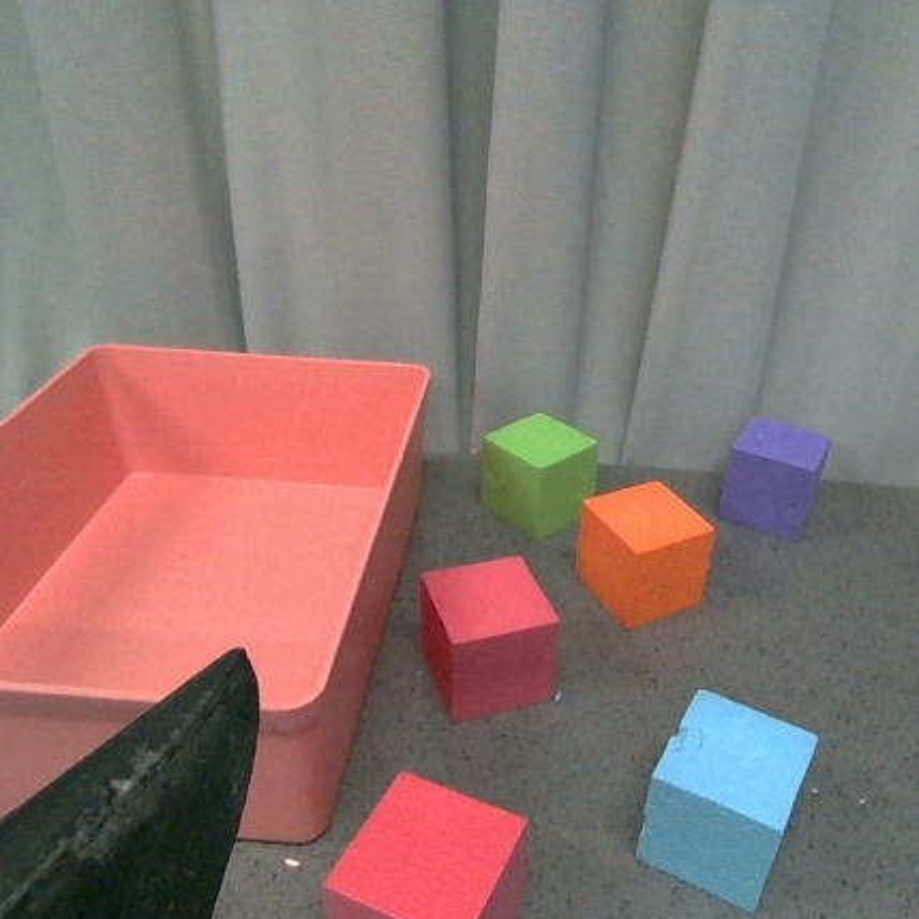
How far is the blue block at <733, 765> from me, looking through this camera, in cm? 37.2
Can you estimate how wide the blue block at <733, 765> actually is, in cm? 5.7
